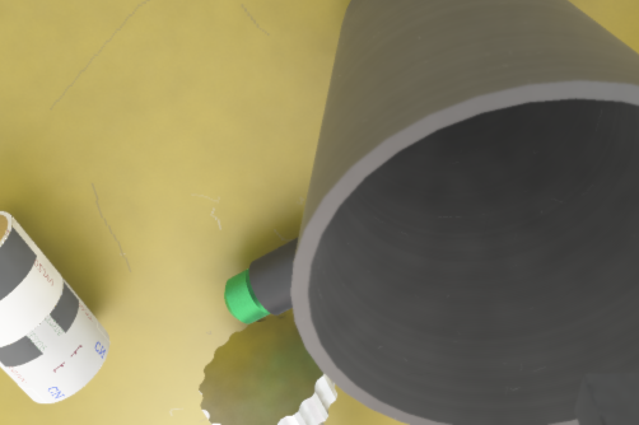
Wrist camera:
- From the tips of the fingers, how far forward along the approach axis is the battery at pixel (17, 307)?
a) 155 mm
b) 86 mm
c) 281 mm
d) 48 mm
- b
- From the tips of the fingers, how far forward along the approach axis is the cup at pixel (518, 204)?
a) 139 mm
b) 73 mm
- b
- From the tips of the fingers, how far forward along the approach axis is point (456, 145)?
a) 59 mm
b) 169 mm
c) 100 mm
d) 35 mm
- c
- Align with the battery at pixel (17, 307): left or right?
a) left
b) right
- a
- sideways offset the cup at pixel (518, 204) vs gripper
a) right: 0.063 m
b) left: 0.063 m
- a
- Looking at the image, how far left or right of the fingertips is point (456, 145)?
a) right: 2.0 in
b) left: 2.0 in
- a
